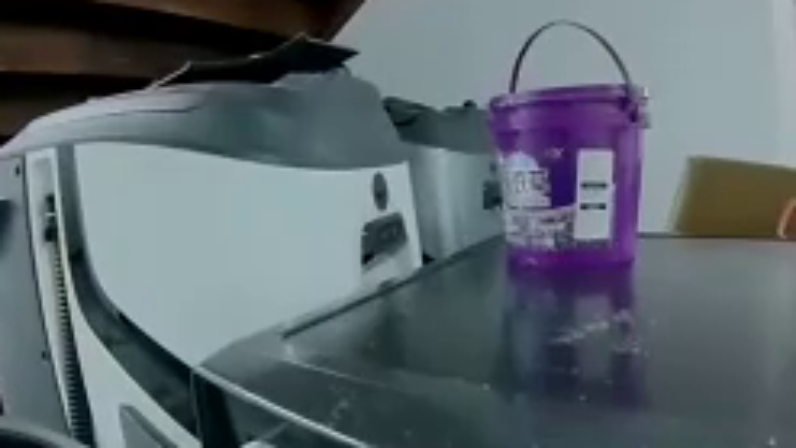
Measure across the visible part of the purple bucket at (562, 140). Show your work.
True span ≈ 13.7 cm
Edge pixels: (497, 145), (639, 145)
Span in the image = 639 - 497 = 142 px
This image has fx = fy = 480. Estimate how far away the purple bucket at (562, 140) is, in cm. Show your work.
Depth = focal length × true span / span in the image = 480 × 13.7 / 142 = 46.3 cm
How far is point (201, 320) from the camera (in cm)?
48.7
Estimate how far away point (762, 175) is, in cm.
89.3
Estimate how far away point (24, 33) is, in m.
1.07
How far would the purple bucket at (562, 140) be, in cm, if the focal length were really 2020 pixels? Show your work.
Depth = focal length × true span / span in the image = 2020 × 13.7 / 142 = 194.9 cm
